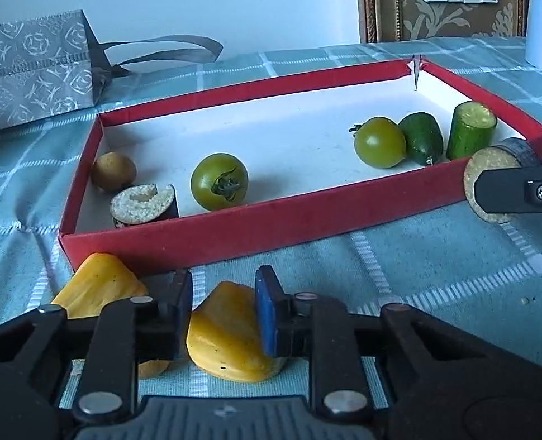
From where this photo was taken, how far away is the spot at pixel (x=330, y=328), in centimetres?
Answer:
Its depth is about 9.2 centimetres.
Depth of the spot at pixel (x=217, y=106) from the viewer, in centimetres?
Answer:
That's 36.0 centimetres.
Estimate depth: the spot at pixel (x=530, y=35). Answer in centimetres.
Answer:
Close to 47.0 centimetres.
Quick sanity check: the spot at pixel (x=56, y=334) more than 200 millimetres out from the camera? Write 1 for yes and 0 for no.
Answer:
0
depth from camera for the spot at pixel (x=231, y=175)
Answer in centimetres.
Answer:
Around 23.2 centimetres.
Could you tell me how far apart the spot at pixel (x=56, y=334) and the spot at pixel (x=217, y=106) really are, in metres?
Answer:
0.306 metres or so.
